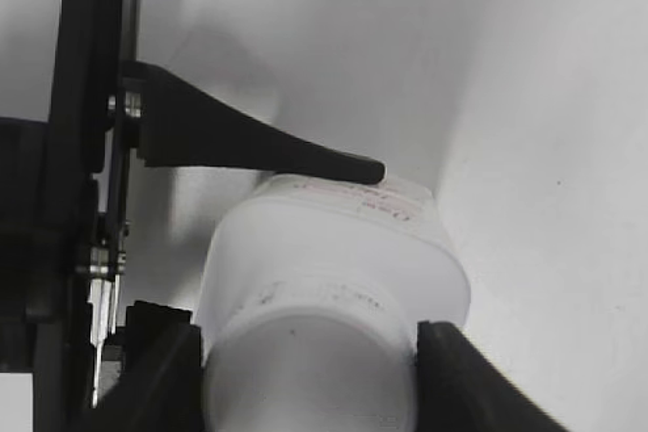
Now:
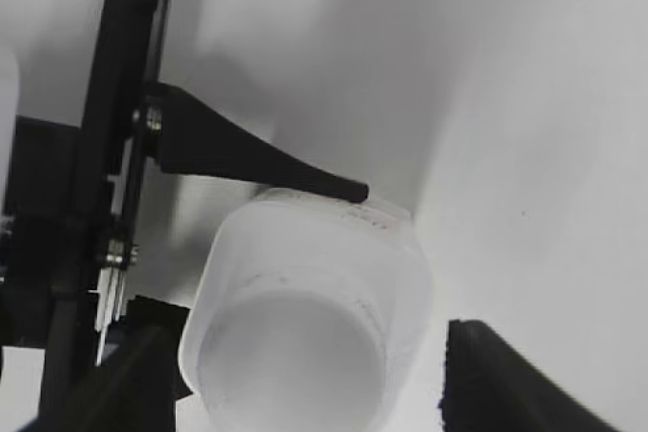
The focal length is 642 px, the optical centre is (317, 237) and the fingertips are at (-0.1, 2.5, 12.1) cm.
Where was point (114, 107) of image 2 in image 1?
[85, 95]
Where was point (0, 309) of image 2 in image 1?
out of view
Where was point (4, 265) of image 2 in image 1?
out of view
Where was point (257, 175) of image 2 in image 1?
[257, 163]
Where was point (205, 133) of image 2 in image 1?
[191, 121]
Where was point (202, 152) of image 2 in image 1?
[192, 142]
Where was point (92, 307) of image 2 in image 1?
[87, 319]
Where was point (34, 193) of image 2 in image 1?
out of view
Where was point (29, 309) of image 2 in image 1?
[6, 335]
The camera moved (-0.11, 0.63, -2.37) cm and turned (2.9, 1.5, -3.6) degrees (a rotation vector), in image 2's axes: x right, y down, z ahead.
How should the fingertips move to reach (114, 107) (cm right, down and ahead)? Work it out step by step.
In image 1: (85, 95)
Lens distortion: small
With the camera's turn undone = (85, 95) rotated by (-2.9, -1.5, 3.6) degrees = (77, 113)
Parallax in x = 77 − 114 = -37 px
Pixels from centre = 77 − 317 = -240 px
Depth = (focal length × move right − pixels from centre × move ahead) / parallax = (642 × (-0.11) − (-240) × (-2.37)) / (-37) = (-70.62 − 568.8) / (-37) = -639.42 / (-37) = 17.3 cm
Right of the camera = (x − centre x) × depth / focal length = (114 − 317) × 17.3 / 642 = -5.5 cm
Down from the camera = (y − centre y) × depth / focal length = (107 − 237) × 17.3 / 642 = -3.5 cm
Offset = (right, down, depth) − fingertips = (-5.5, -3.5, 17.3) − (-0.1, 2.5, 12.1) = (-5.4, -6.0, 5.2) cm
Is that point where the fingertips would close? no
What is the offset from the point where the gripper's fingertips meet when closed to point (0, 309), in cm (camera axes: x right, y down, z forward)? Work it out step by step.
In image 1: out of view, so can't triangulate
Estimated depth ≈ 16.9 cm
Right of the camera = (x − centre x) × depth / focal length = (0 − 317) × 16.9 / 642 = -8.3 cm
Down from the camera = (y − centre y) × depth / focal length = (309 − 237) × 16.9 / 642 = 1.9 cm
Offset = (right, down, depth) − fingertips = (-8.3, 1.9, 16.9) − (-0.1, 2.5, 12.1) = (-8.2, -0.6, 4.8) cm
Is that point where the fingertips would close? no
